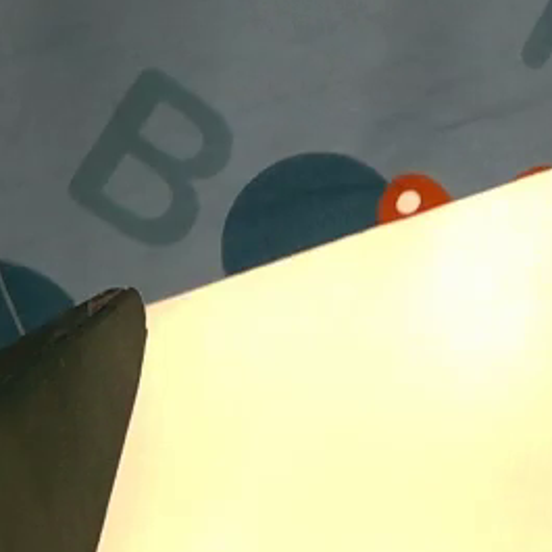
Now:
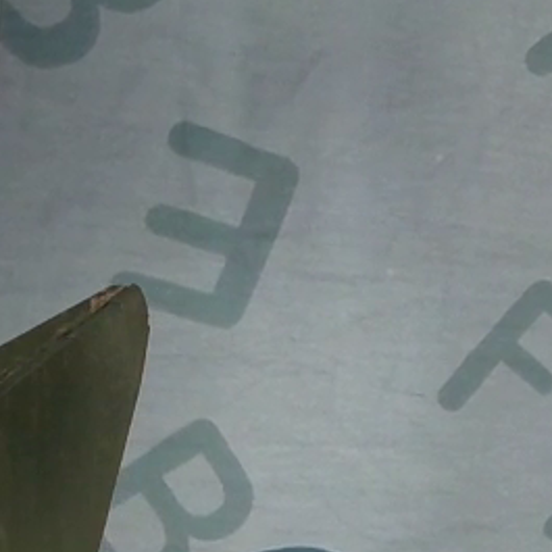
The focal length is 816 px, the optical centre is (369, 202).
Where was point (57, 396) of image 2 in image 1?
on the gripper
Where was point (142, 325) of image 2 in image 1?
on the gripper
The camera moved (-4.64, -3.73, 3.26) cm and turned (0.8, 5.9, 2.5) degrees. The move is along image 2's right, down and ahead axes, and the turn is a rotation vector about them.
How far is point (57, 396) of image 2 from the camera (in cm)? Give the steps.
Same point in image 1: it moves with the camera, so can't triangulate
Estimated depth ≈ 10.9 cm
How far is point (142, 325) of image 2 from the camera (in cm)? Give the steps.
Same point in image 1: it moves with the camera, so can't triangulate
Estimated depth ≈ 15.2 cm
